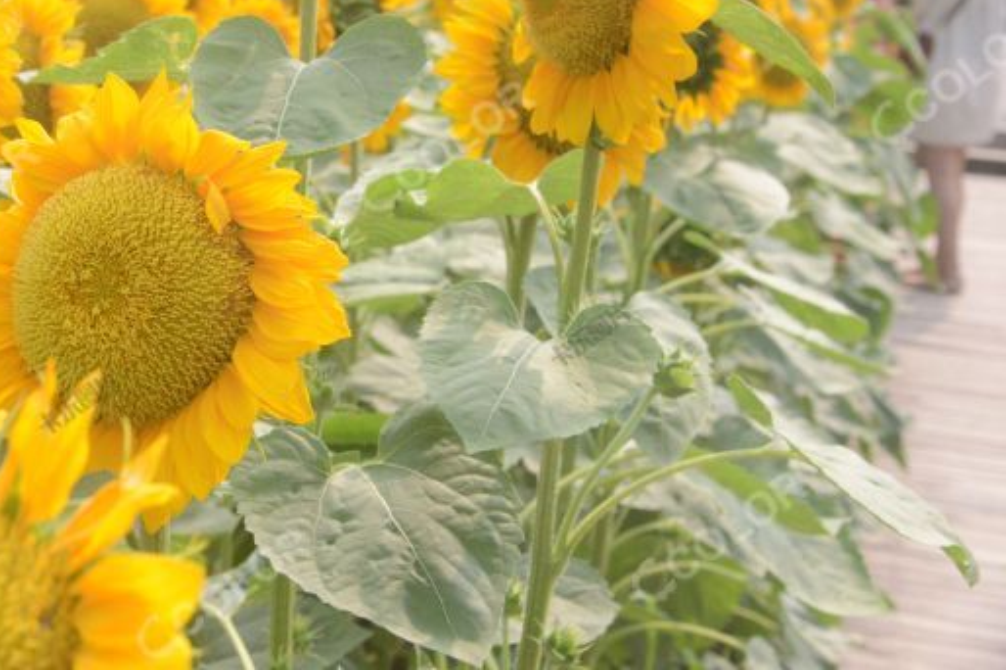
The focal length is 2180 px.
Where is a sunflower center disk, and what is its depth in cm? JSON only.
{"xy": [132, 290], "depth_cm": 132.2}
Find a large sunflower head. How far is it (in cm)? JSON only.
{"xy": [151, 281], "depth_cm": 132.7}
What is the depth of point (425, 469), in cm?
148.9
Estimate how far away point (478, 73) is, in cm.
192.9
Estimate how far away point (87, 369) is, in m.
1.327
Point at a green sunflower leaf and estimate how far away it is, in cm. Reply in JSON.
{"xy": [390, 529], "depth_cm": 142.2}
